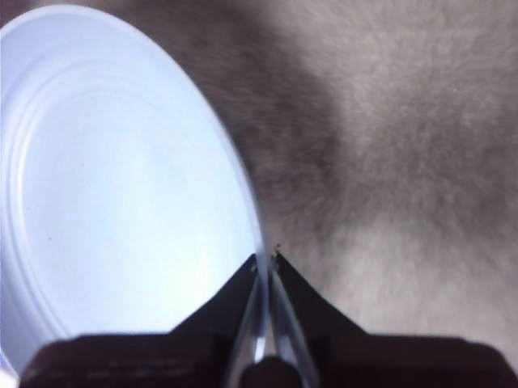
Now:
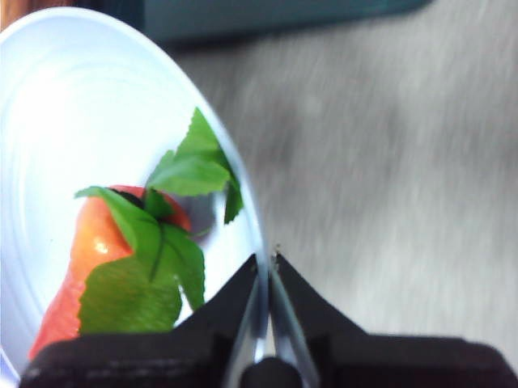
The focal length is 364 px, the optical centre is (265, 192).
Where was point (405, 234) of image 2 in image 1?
[429, 256]
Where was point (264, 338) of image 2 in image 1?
moved
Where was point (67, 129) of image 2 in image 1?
out of view
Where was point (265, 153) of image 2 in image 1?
[245, 129]
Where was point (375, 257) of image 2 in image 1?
[386, 281]
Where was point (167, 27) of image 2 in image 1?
out of view
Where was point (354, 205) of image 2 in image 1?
[362, 211]
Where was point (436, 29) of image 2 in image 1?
out of view
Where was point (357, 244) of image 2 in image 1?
[362, 262]
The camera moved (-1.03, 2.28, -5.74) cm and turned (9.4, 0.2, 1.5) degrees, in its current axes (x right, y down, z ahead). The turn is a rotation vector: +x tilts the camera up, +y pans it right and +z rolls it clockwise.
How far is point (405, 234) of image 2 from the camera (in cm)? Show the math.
Same point in image 1: (429, 256)
Lens distortion: small
Without the rotation = (429, 256) rotated by (-9.4, -0.2, -1.5) degrees = (437, 315)
Shift in y = 315 - 234 = 81 px
Pixels from centre = 315 - 192 = 123 px
Depth = (focal length * move down - pixels from centre * move ahead) / shift = (364 * 2.28 - 123 * (-5.74)) / 81 = (829.92 - (-706.02)) / 81 = 1535.94 / 81 = 19.0 cm
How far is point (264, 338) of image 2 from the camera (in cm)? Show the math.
Same point in image 1: it moved, so can't triangulate
Estimated depth ~ 11.9 cm
